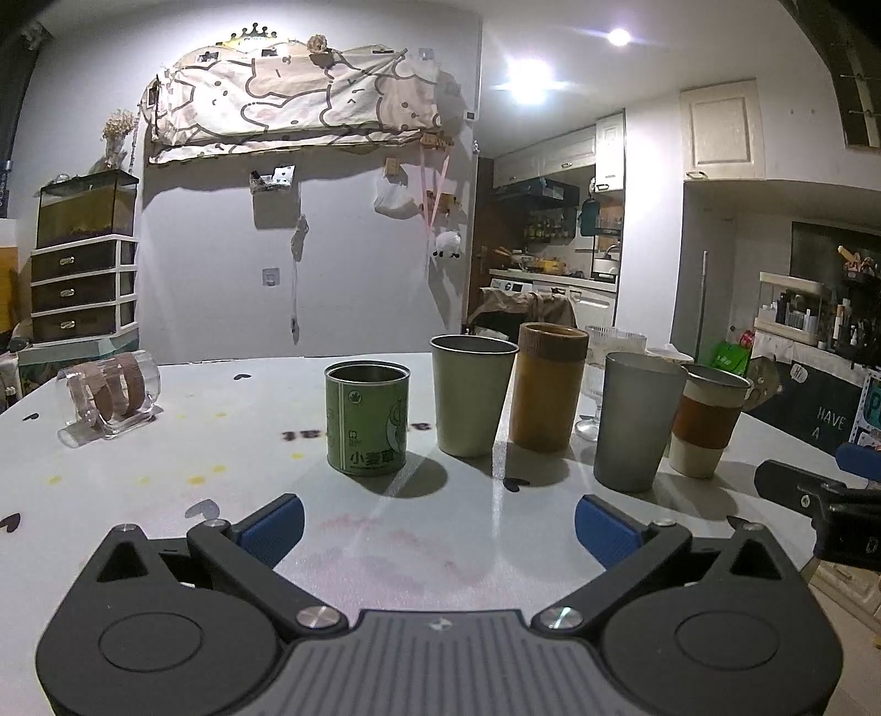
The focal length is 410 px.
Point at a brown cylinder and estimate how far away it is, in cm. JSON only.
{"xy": [552, 356], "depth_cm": 39.0}
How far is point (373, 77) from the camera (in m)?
1.055
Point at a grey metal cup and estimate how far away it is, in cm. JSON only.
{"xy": [643, 389], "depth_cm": 30.9}
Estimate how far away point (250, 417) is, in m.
0.458
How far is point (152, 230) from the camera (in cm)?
101.2
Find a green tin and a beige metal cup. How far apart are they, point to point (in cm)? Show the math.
Green tin: pixel (365, 394), depth ≈ 32.8 cm
Beige metal cup: pixel (472, 366), depth ≈ 35.9 cm
Difference across the image ≈ 9.2 cm
Depth difference = 35.9 - 32.8 = 3.1 cm
Straight-line distance = √(difference across the image² + depth difference²) = √(9.2² + 3.1²) = 9.7 cm
